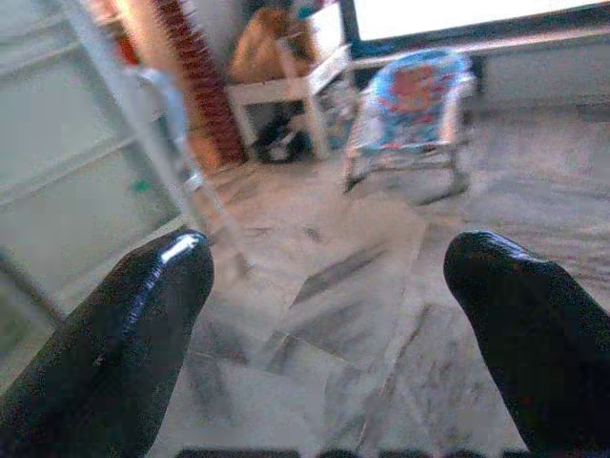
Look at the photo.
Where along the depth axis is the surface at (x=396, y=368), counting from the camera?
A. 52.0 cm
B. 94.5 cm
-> B
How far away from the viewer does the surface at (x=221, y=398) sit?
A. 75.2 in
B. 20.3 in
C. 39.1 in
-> C
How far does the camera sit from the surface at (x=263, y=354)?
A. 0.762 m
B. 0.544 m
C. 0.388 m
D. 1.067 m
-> D
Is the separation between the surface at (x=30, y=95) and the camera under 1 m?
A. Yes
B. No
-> A
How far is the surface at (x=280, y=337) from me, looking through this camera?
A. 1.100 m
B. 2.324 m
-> A
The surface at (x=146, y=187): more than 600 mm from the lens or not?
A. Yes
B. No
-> A
